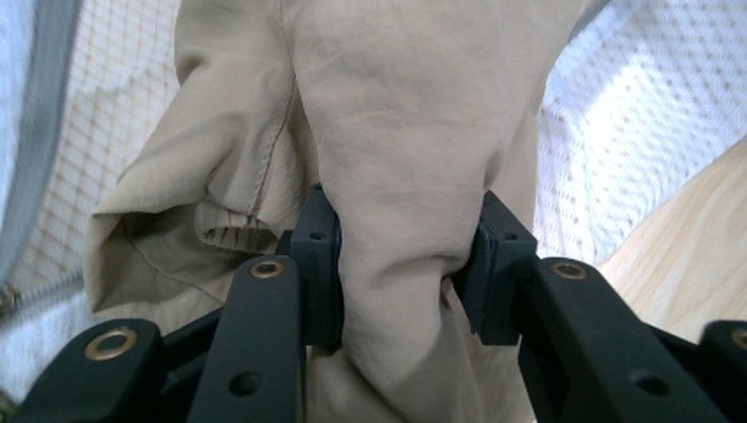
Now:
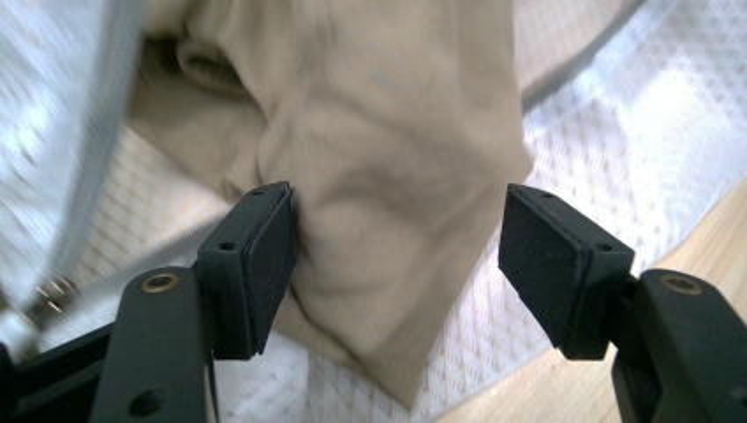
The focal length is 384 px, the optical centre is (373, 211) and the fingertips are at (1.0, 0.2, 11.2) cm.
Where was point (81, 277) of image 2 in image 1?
[26, 282]
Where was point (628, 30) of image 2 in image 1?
[593, 28]
